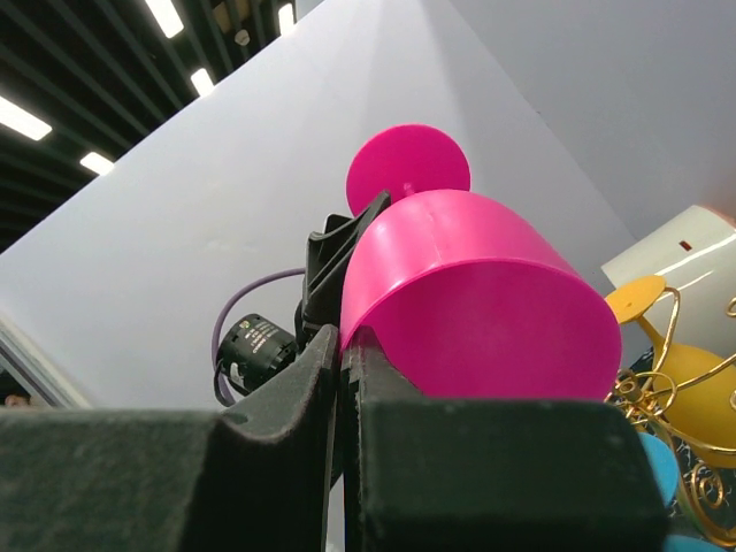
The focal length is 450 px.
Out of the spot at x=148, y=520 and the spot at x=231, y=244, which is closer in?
the spot at x=148, y=520
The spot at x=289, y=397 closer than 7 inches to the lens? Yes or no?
yes
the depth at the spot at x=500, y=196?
35.2 inches
